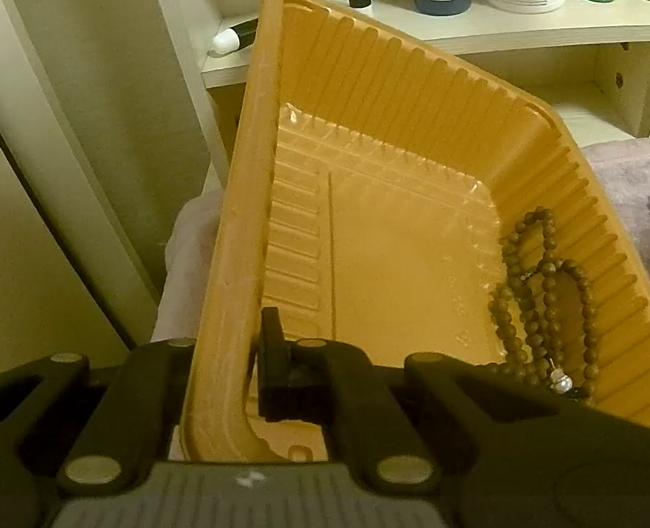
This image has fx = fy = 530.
Give the depth of point (586, 98) relative to the camera.
=> ~406 mm
Depth estimate for point (50, 378), please.
=> ~78 mm
Of point (376, 197) and point (33, 405), which sits deeper in the scene?
=> Point (376, 197)
How far does point (334, 132) lie from the point of view of this shot?
=> ~303 mm
